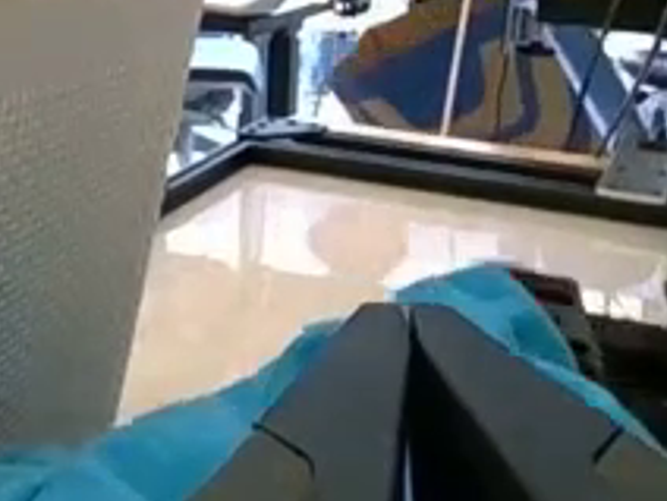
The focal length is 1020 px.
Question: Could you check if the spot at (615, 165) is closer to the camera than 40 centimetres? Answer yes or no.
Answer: No.

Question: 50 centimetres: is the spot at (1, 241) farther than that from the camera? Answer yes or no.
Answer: No.

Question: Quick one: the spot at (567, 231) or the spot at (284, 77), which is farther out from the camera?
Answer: The spot at (284, 77).

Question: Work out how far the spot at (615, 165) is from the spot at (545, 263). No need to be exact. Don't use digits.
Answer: Seventeen centimetres.

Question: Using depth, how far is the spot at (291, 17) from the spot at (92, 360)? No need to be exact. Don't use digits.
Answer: Two hundred twenty-six centimetres.

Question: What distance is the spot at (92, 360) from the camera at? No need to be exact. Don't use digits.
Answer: Thirty-four centimetres.

